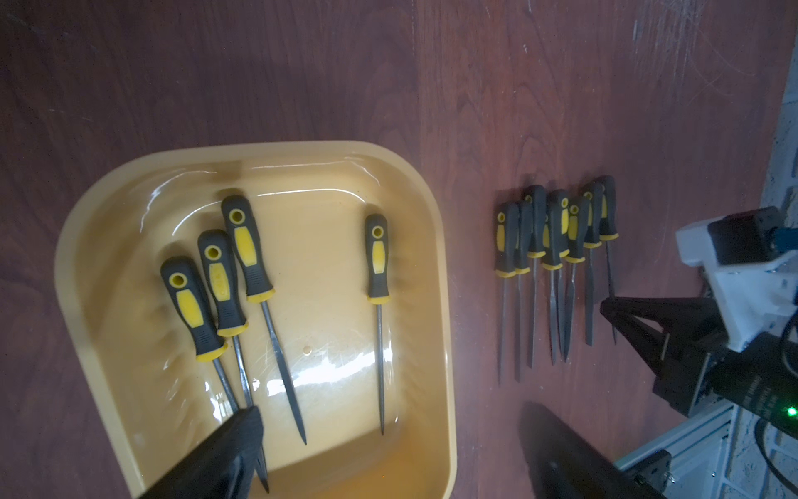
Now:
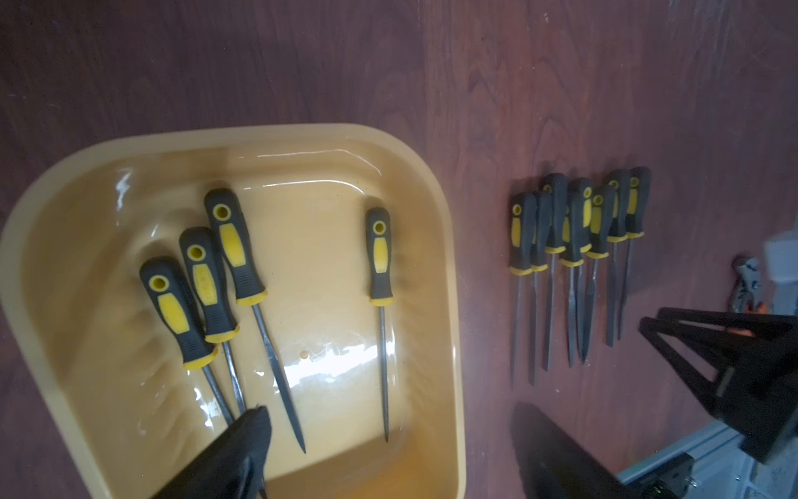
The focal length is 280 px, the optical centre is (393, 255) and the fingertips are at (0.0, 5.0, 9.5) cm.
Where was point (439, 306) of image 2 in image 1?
[432, 302]
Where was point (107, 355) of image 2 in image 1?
[133, 343]
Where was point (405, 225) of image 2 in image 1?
[401, 229]
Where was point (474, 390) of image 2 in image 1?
[464, 386]
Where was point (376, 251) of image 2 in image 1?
[375, 254]
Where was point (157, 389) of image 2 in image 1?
[170, 382]
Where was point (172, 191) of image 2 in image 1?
[192, 197]
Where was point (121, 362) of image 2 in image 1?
[143, 351]
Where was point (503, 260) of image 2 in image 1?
[489, 263]
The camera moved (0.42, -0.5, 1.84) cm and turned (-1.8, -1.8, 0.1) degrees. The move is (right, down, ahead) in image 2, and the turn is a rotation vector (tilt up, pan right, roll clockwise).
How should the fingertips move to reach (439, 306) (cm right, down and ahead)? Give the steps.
Match in image 1: (432, 302)
Lens distortion: small
Corrected for the turn = (432, 302) rotated by (1.8, 1.8, -0.1) degrees = (441, 293)
Shift in y = 293 - 306 = -13 px
Pixels from centre = 293 - 255 = 38 px
Depth = (focal length × move down - pixels from centre × move ahead) / shift = (280 × (-0.5) - 38 × 1.84) / (-13) = (-140 - 69.92) / (-13) = -209.92 / (-13) = 16.1 cm
Right of the camera ≈ 2.6 cm
Down from the camera ≈ 2.8 cm
Offset = (right, down, depth) - fingertips = (2.6, 2.8, 16.1) - (0.0, 5.0, 9.5) = (2.6, -2.2, 6.6) cm
Would closing now pinch that exact spot? no
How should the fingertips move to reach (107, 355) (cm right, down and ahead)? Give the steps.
Match in image 1: (133, 343)
Lens distortion: small
Corrected for the turn = (133, 343) rotated by (1.8, 1.8, -0.1) degrees = (151, 332)
Shift in x = 151 - 107 = 44 px
Pixels from centre = 151 - 393 = -242 px
Depth = (focal length × move right - pixels from centre × move ahead) / shift = (280 × 0.42 - (-242) × 1.84) / 44 = (117.6 - (-445.28)) / 44 = 562.88 / 44 = 12.8 cm
Right of the camera ≈ -13.2 cm
Down from the camera ≈ 4.3 cm
Offset = (right, down, depth) - fingertips = (-13.2, 4.3, 12.8) - (0.0, 5.0, 9.5) = (-13.2, -0.7, 3.3) cm
Would closing now pinch that exact spot? no
